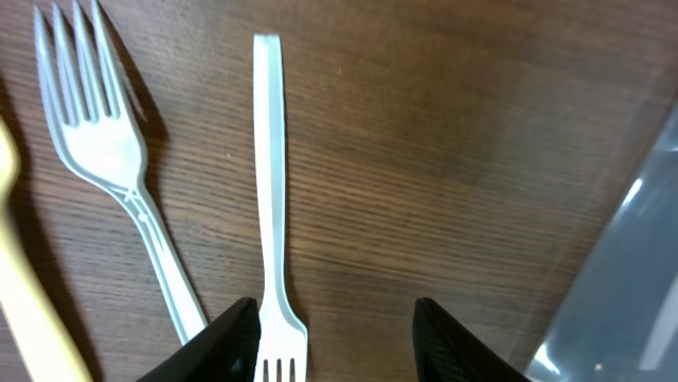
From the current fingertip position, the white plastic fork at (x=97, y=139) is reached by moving 8 cm to the left, 4 cm up and 4 cm forward.
